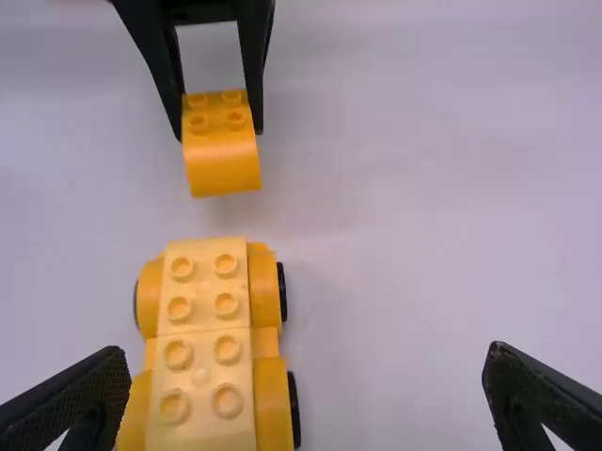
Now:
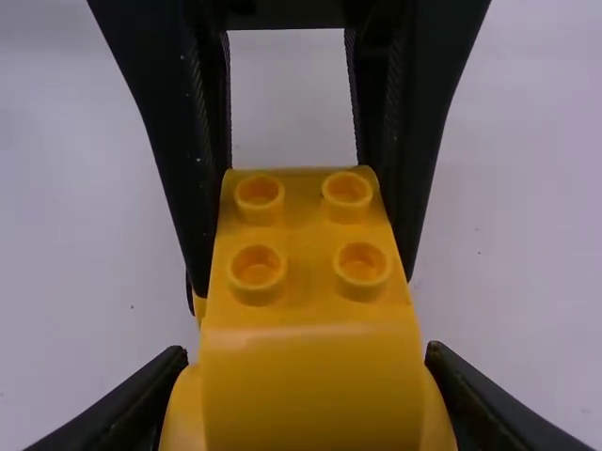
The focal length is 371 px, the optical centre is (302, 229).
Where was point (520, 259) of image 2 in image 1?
[391, 284]
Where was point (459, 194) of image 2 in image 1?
[353, 228]
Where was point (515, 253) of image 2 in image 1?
[388, 278]
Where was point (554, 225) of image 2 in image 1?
[421, 252]
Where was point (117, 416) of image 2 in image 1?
on the gripper
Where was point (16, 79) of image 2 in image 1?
out of view
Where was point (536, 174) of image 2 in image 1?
[417, 205]
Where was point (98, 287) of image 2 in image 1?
[70, 330]
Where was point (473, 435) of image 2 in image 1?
on the gripper
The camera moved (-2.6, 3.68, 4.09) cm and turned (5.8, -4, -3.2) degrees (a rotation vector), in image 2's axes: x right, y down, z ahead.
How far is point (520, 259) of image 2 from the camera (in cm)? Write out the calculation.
Match in image 1: (391, 284)
Lens distortion: small
With the camera's turn undone = (391, 284) rotated by (-5.8, 4, 3.2) degrees = (417, 330)
Disparity in x = 417 - 520 = -103 px
Pixels from centre = 417 - 302 = 115 px
Depth = (focal length * move right - pixels from centre * move ahead) / disparity = (371 * (-2.6) - 115 * 4.09) / (-103) = (-964.6 - 470.35) / (-103) = -1434.95 / (-103) = 13.9 cm
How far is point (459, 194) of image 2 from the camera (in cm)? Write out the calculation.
Match in image 1: (353, 228)
Lens distortion: small
With the camera's turn undone = (353, 228) rotated by (-5.8, 4, 3.2) degrees = (379, 270)
Disparity in x = 379 - 459 = -80 px
Pixels from centre = 379 - 302 = 77 px
Depth = (focal length * move right - pixels from centre * move ahead) / disparity = (371 * (-2.6) - 77 * 4.09) / (-80) = (-964.6 - 314.93) / (-80) = -1279.53 / (-80) = 16.0 cm
